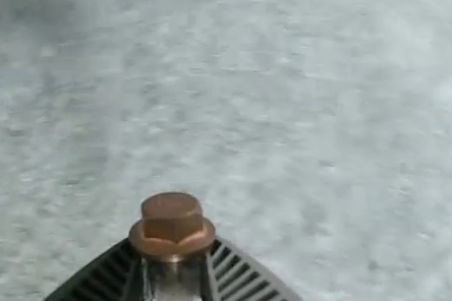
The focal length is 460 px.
From the image, the width of the bolt @ (173,223) is estimated at 1.9 cm.
Of the bolt @ (173,223) and the grey mat @ (320,80), the one sitting further away is the grey mat.
The grey mat @ (320,80) lies at a distance from the bolt @ (173,223) of about 13.8 cm.
